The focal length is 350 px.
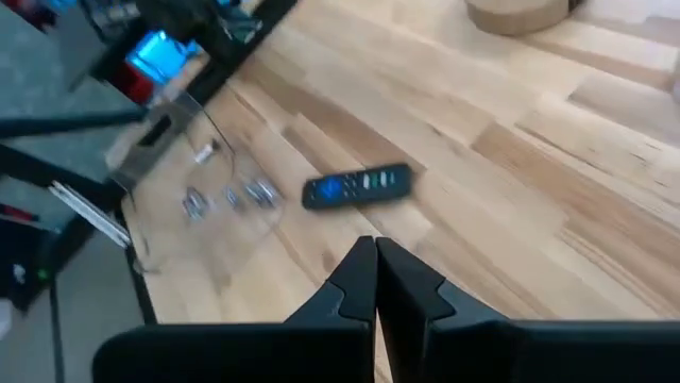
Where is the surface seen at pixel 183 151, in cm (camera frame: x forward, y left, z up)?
(63.2, 30.1, 7.4)

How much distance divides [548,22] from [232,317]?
0.50 m

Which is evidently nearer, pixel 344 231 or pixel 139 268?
pixel 344 231

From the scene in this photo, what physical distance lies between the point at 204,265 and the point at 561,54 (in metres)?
0.51

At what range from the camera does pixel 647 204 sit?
281 millimetres

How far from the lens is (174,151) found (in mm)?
646

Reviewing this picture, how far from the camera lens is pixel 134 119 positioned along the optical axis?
0.61 m

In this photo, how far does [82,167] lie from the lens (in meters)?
0.61

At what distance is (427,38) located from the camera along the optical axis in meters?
0.46

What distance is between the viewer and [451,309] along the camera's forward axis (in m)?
0.06

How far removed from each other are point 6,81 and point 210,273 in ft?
6.65

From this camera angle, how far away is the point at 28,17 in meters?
1.66

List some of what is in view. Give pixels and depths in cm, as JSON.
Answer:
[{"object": "batteries", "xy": [230, 197], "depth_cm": 52.2}]

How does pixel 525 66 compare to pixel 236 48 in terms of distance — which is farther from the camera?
pixel 236 48

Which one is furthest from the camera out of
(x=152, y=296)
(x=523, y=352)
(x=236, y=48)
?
(x=236, y=48)

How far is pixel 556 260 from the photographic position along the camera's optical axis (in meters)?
0.29

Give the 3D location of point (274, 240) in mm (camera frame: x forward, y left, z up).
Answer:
(448, 94, -64)

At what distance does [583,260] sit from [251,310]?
35.3 centimetres
